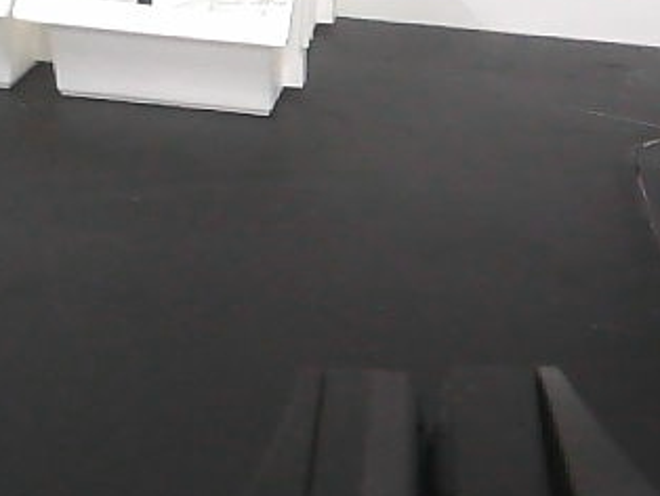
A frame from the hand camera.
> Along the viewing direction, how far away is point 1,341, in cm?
42.3 cm.
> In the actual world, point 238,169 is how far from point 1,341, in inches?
7.1 in.
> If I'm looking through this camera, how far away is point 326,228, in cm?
51.4 cm.
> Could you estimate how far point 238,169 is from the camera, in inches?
22.3 in.
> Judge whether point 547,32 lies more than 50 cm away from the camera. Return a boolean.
True
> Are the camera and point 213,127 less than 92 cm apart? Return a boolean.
True
